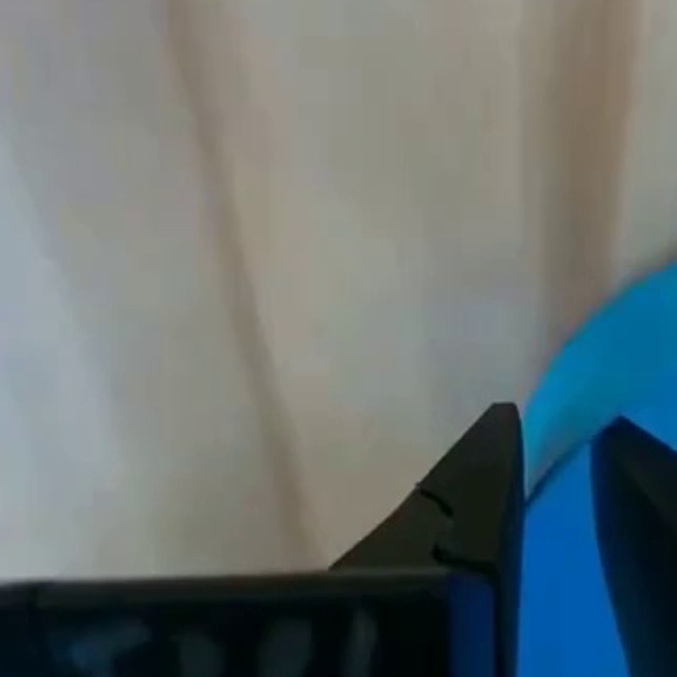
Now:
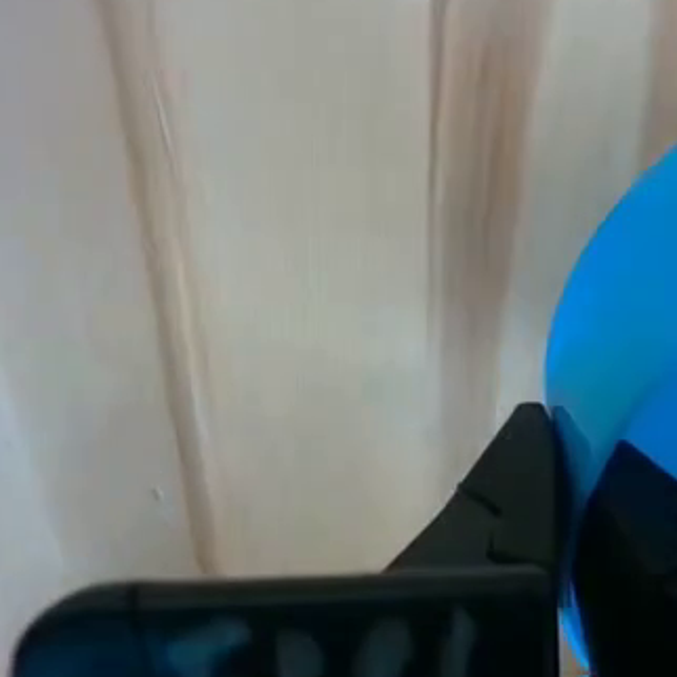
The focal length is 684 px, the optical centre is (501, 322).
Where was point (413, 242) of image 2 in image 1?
[501, 83]
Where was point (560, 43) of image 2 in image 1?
out of view
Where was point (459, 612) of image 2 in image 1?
on the gripper
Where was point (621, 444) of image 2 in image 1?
on the gripper
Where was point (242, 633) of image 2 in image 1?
on the gripper
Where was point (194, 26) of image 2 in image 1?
out of view
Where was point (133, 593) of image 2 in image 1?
on the gripper
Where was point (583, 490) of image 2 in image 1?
on the gripper
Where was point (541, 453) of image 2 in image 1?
on the gripper
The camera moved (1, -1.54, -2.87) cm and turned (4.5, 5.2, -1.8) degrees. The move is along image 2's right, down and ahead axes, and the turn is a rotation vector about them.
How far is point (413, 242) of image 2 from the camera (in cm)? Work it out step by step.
In image 1: (501, 83)
Lens distortion: small
Without the rotation = (501, 83) rotated by (-4.5, -5.2, 1.8) degrees = (446, 140)
Shift in y = 140 - 242 = -102 px
Pixels from centre = 140 - 322 = -182 px
Depth = (focal length * move down - pixels from centre * move ahead) / shift = (684 * (-1.54) - (-182) * (-2.87)) / (-102) = (-1053.36 - 522.34) / (-102) = -1575.7 / (-102) = 15.4 cm
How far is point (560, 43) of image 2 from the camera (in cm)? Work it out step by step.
In image 1: out of view, so can't triangulate
Depth by eye ~ 14.3 cm
